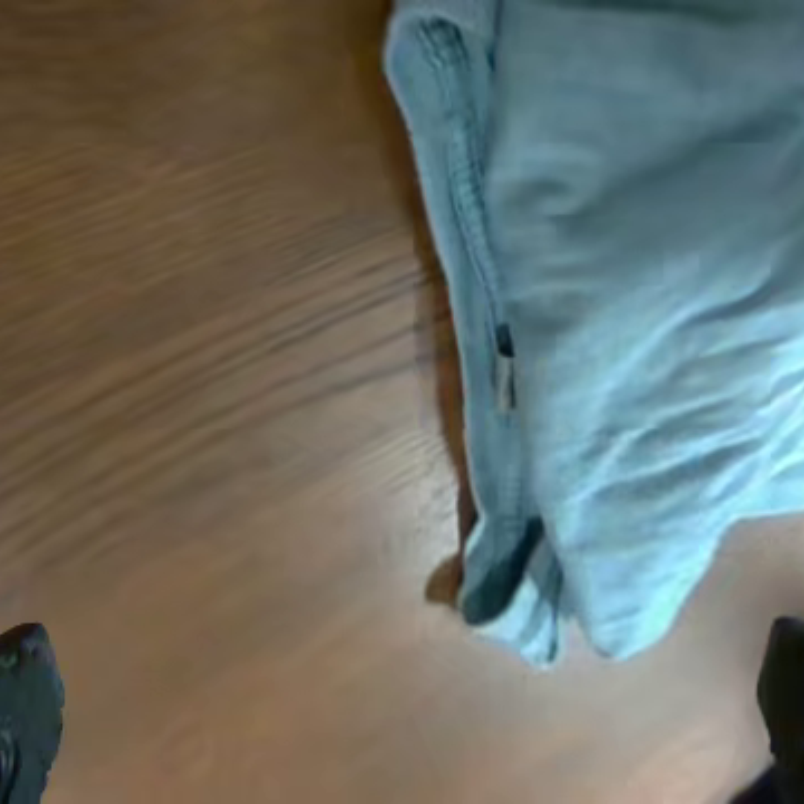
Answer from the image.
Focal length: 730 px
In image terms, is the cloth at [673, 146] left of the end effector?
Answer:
no
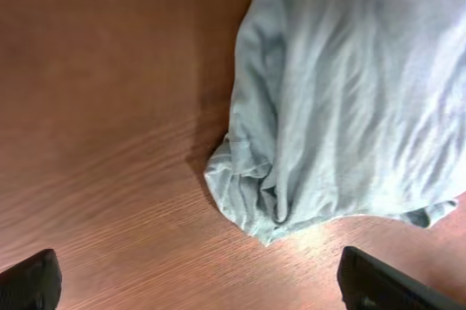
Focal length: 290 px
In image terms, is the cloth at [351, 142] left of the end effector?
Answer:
no
